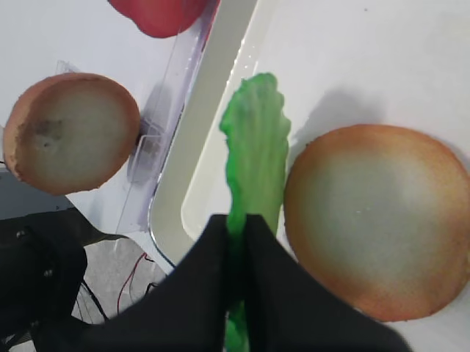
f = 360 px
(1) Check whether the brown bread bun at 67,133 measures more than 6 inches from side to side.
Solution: no
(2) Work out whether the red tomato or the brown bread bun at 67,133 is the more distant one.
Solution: the brown bread bun
